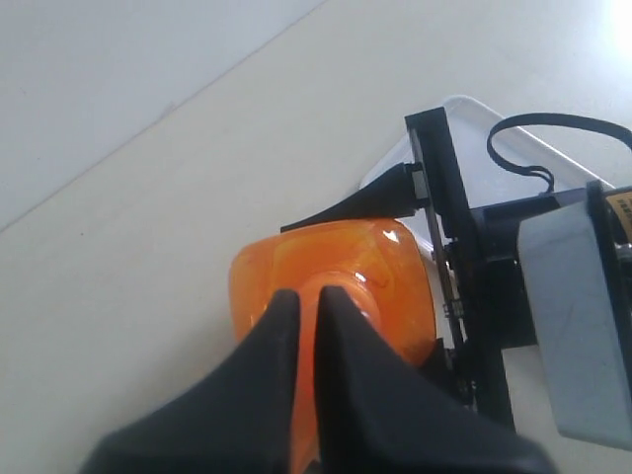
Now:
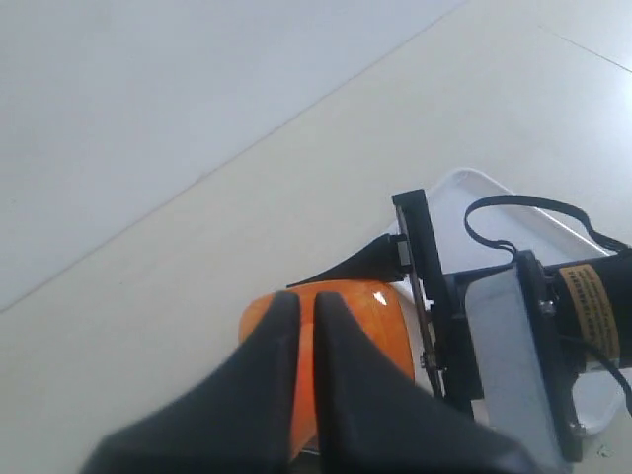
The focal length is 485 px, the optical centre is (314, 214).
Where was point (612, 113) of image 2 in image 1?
[609, 32]
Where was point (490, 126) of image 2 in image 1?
[483, 48]
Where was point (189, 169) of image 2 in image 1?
[154, 100]
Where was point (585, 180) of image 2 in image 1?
[582, 104]
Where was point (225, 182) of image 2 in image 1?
[196, 114]
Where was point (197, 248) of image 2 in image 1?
[169, 189]
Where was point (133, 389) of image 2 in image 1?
[111, 343]
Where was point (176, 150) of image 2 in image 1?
[138, 77]
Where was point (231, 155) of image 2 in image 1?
[201, 84]
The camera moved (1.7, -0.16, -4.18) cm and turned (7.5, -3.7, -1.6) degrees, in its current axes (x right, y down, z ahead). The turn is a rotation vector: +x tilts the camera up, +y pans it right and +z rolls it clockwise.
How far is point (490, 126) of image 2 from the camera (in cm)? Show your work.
In image 1: (483, 48)
Lens distortion: small
Corrected for the turn = (483, 48) rotated by (-7.5, 3.7, 1.6) degrees = (516, 118)
Parallax in x = 516 − 490 = 26 px
Pixels from centre = 516 − 314 = 202 px
Depth = (focal length × move right − pixels from centre × move ahead) / parallax = (485 × 1.7 − 202 × (-4.18)) / 26 = (824.5 − (-844.36)) / 26 = 1668.86 / 26 = 64.2 cm
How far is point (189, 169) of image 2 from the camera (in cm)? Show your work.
In image 1: (154, 100)
Lens distortion: small
Corrected for the turn = (154, 100) rotated by (-7.5, 3.7, 1.6) degrees = (193, 163)
Parallax in y = 163 − 169 = -6 px, too small to triangulate
Depth by eye ≈ 55.9 cm
